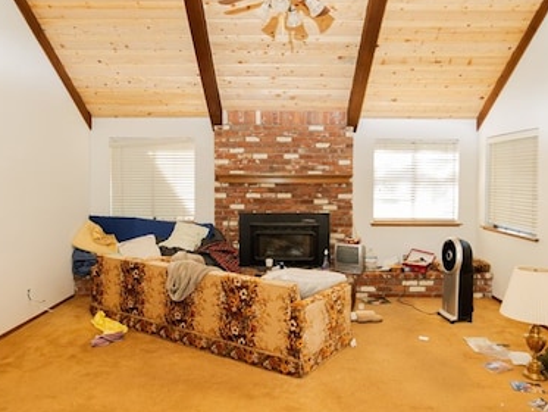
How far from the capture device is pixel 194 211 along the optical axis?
647 cm

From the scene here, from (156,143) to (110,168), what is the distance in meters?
0.78

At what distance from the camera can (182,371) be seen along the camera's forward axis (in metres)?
3.51

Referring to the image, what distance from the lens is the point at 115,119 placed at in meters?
6.43

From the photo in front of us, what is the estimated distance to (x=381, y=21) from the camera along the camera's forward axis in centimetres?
434

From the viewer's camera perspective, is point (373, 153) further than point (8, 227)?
Yes

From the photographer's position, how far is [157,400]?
10.0ft

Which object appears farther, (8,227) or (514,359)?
(8,227)

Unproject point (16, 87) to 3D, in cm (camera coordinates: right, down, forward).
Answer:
(-267, -123, 447)

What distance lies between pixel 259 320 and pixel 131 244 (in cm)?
296

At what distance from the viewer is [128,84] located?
18.5ft

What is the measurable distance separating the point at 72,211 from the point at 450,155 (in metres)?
5.42

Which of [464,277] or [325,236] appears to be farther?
[325,236]

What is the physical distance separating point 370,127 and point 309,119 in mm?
941

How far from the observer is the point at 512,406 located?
2.93 m

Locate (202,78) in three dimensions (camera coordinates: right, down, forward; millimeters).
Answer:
(-888, -1578, 5263)

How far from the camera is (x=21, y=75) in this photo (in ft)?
14.9

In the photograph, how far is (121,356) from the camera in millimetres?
3810

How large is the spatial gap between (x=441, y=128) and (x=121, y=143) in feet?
15.7

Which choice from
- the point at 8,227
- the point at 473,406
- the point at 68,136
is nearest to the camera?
the point at 473,406

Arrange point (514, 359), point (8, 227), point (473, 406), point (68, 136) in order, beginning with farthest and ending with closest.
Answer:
point (68, 136)
point (8, 227)
point (514, 359)
point (473, 406)

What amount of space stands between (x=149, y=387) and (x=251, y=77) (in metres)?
3.74

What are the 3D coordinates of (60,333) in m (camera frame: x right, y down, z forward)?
(-2.12, 1.26, 4.38)
